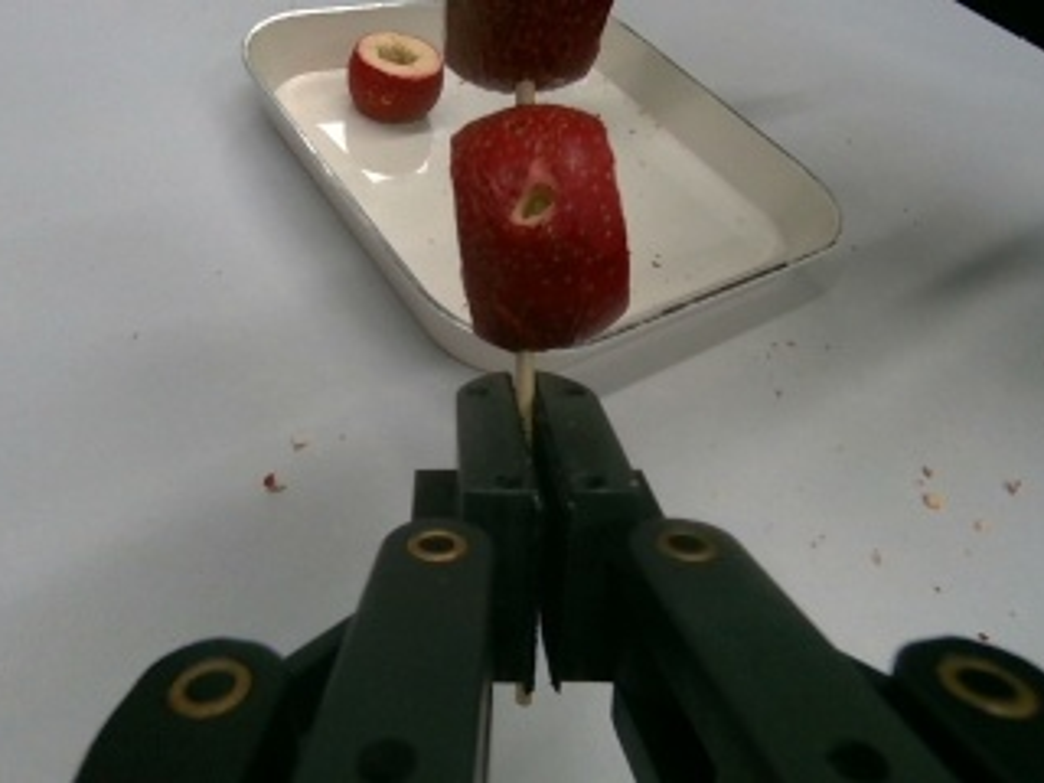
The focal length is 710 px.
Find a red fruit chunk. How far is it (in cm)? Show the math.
Position in the image: (536, 190)
Edges: (525, 104), (556, 347)
Span in pixels = √((556 − 525)² + (347 − 104)²) = 245 px
Real span ≈ 2.8 cm
Distance = focal length × real span / span in pixels = 710 × 2.8 / 245 = 8.1 cm
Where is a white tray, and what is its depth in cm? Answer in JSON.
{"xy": [732, 216], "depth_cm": 23.2}
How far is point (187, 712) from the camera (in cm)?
5.3
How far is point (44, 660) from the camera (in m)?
0.115
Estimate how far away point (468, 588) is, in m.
0.064
